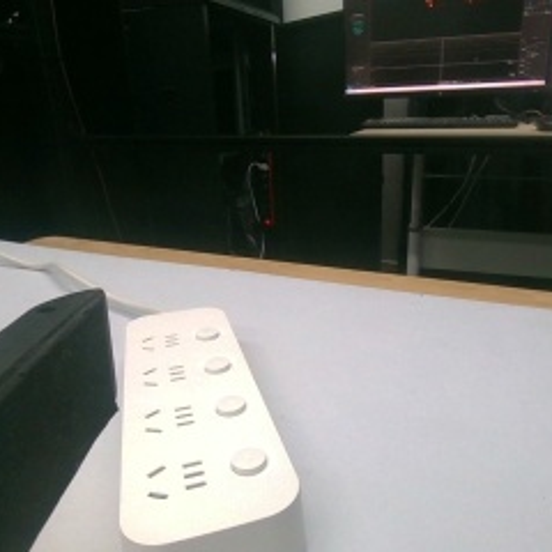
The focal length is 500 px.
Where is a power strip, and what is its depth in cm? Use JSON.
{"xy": [210, 488], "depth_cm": 18.3}
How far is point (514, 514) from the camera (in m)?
0.218
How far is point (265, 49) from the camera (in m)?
2.169
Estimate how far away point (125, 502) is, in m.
0.177
